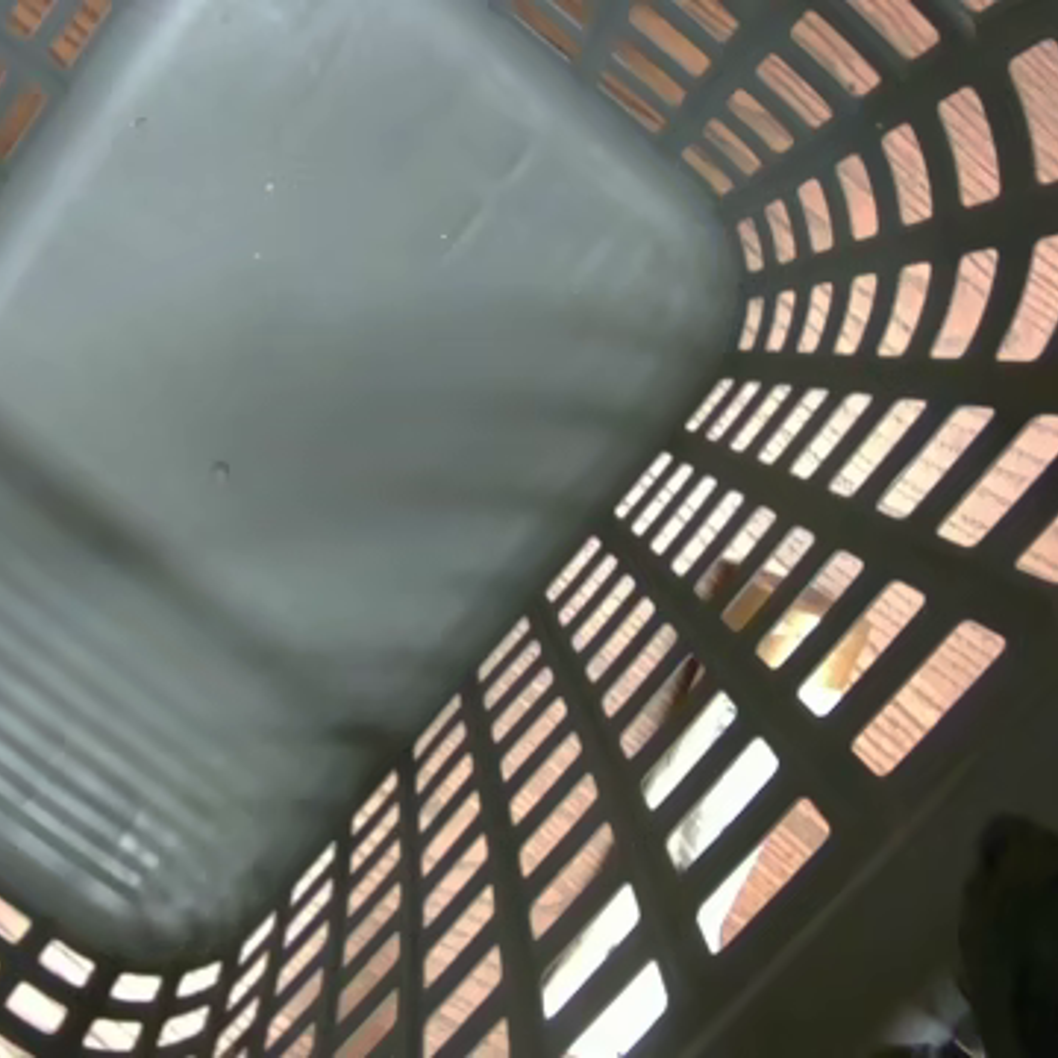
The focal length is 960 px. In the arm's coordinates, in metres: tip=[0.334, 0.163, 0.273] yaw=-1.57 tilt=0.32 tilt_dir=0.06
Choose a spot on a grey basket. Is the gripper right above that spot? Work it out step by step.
Grey basket: at (1000, 515)
Where the gripper would land: (456, 525)
Gap right in the picture ≈ 0.089 m
Gap up in the picture ≈ 0.029 m
Picture right, in the arm's axes = (cos(yaw), sin(yaw)) = (cos(-1.57), sin(-1.57)) = (0.001, -1.000)
Picture up, in the arm's axes = (-sin(yaw), cos(yaw)) = (1.000, 0.001)
Move = gap right · picture right + gap up · picture up = 0.089 · (0.001, -1.000) + 0.029 · (1.000, 0.001) = (0.029, -0.089) m
Target = tip + move = (0.334, 0.163) + (0.029, -0.089) = (0.363, 0.074) m
Distance to move = √(0.029² + (-0.089)²) = 0.094 m
Lined up (within 0.02 m)? 0.094 ≥ 0.02, so no
